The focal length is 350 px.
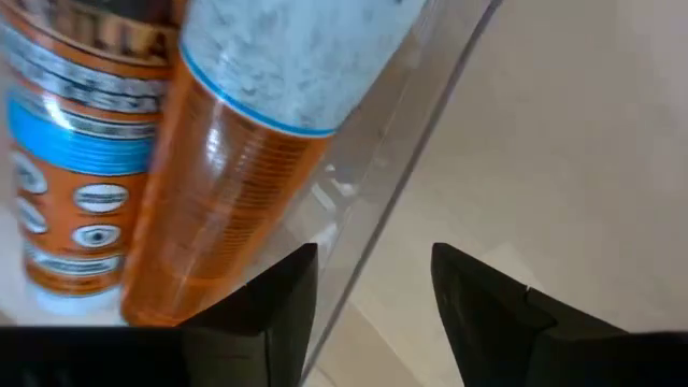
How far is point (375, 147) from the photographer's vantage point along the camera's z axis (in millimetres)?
197

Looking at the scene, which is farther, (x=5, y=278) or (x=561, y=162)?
(x=5, y=278)

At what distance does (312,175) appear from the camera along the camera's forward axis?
0.676 ft

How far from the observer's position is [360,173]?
20.1 cm

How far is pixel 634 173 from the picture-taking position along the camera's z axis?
0.180 meters

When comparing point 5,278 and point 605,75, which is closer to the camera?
point 605,75

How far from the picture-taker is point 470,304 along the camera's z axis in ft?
0.263

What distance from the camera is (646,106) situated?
6.79 inches

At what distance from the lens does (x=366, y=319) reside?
0.726ft

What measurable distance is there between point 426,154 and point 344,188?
50mm

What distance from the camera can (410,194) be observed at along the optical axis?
0.655 ft

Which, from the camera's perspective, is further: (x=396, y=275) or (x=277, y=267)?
(x=396, y=275)

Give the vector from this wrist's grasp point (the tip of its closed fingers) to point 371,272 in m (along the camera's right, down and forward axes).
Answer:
(0.005, 0.027, 0.104)

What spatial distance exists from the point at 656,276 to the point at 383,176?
159 millimetres

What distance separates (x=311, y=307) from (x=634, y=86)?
19.2 cm

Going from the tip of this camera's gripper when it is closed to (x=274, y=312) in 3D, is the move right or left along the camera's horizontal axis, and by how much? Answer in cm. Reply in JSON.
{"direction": "left", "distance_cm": 2.3}

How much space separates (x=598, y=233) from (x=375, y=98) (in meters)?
0.143

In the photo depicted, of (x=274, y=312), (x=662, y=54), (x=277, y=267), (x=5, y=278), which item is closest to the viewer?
(x=274, y=312)

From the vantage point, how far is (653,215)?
18.3 centimetres

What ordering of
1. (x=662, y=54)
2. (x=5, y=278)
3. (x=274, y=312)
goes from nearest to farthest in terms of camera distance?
(x=274, y=312) < (x=662, y=54) < (x=5, y=278)

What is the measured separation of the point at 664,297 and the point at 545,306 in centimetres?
19.0

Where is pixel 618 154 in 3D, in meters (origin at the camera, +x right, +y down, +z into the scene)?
(0.141, -0.022, 0.179)

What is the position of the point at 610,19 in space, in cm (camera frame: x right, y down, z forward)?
(12.7, -8.6, 16.7)

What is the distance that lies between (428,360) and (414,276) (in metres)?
0.058

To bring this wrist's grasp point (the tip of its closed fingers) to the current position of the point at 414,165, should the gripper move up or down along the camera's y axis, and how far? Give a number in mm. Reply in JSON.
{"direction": "up", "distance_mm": 37}

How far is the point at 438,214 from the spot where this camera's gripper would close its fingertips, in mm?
100

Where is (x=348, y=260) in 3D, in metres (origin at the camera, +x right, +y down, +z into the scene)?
(0.001, 0.039, 0.214)
